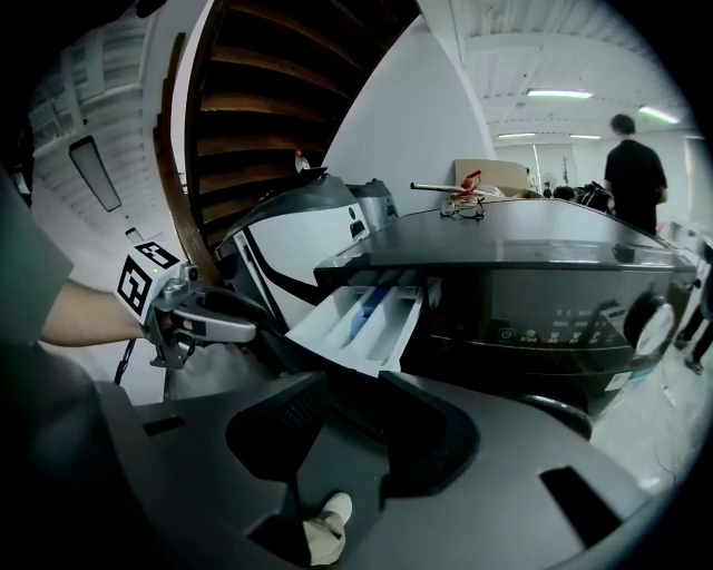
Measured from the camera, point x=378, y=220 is 43.6 inches away.
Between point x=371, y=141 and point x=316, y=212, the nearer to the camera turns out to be point x=316, y=212.
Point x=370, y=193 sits 40.9 inches from the camera.
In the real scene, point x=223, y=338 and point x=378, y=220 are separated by 44.3 inches, point to point.
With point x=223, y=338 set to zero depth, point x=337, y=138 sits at 44.8 inches.
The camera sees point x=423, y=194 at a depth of 51.7 inches.
